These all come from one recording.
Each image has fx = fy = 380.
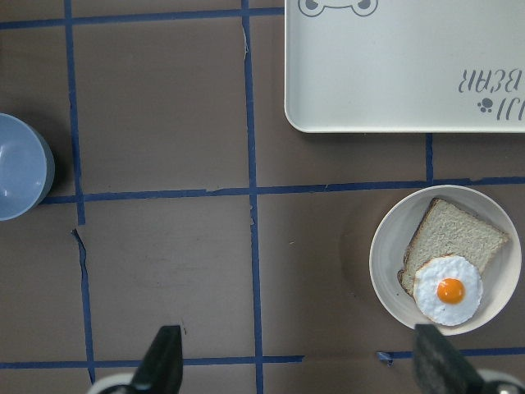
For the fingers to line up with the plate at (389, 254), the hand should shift 15.4 cm right.
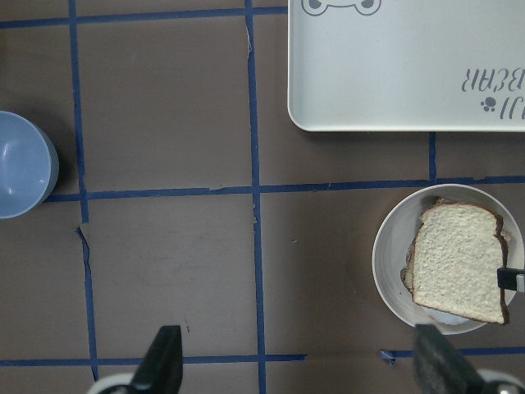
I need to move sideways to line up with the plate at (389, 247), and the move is 15.4 cm right.
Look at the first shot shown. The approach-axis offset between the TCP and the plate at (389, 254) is 35.0 cm.
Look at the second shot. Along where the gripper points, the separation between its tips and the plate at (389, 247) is 35.3 cm.
